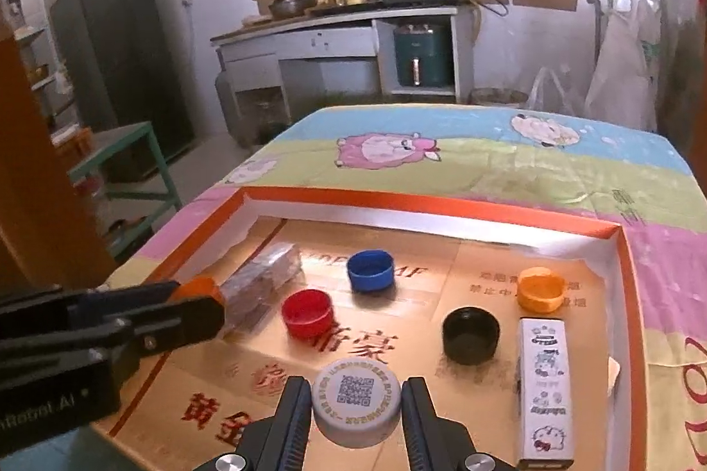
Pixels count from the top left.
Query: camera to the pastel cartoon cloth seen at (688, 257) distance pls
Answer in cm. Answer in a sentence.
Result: In camera coordinates, the pastel cartoon cloth seen at (688, 257) has a depth of 23.0 cm.
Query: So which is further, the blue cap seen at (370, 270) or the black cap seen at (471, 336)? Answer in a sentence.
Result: Seen from the camera, of the blue cap seen at (370, 270) and the black cap seen at (471, 336) the further one is the blue cap.
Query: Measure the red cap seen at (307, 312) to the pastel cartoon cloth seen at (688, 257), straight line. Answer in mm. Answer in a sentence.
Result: The real-world distance between the red cap seen at (307, 312) and the pastel cartoon cloth seen at (688, 257) is approximately 288 mm.
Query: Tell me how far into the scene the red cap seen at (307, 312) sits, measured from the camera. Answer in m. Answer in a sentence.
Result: The red cap seen at (307, 312) has a depth from the camera of 0.225 m.
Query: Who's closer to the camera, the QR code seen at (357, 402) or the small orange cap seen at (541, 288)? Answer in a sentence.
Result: Checking the QR code seen at (357, 402) against the small orange cap seen at (541, 288), the one with less depth is the QR code.
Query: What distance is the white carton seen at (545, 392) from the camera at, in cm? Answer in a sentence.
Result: From the lens, the white carton seen at (545, 392) is about 16.1 cm away.
